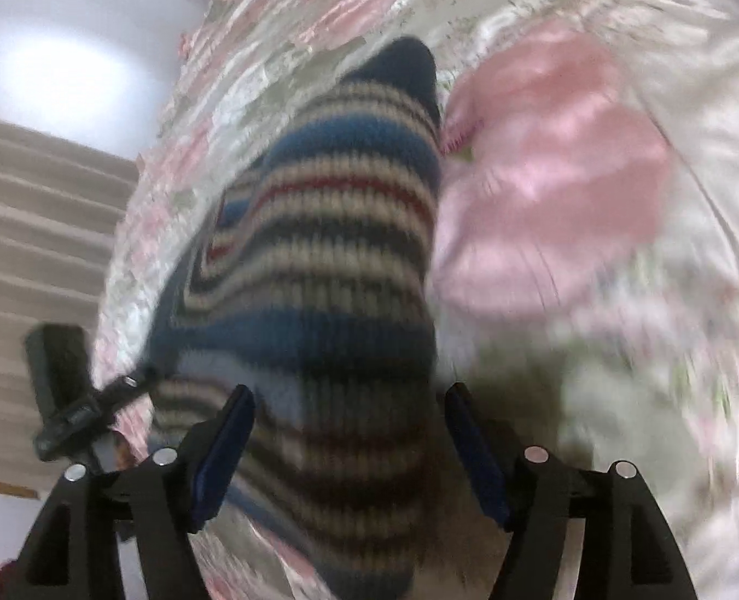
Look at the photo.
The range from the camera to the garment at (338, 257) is 4.6 in.
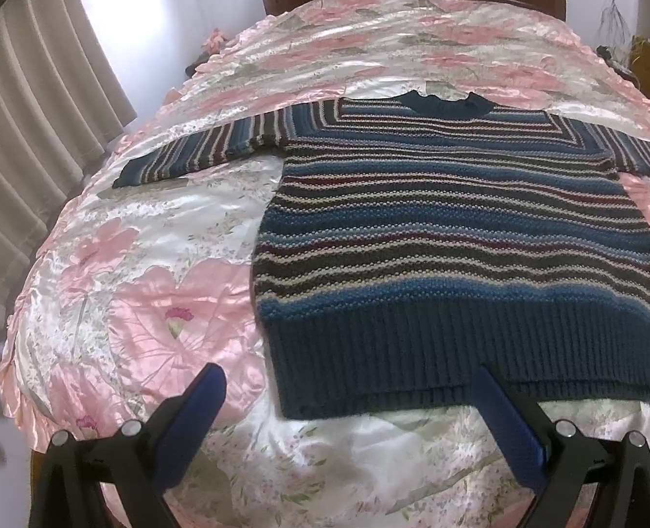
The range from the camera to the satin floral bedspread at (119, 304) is 11.5 in.
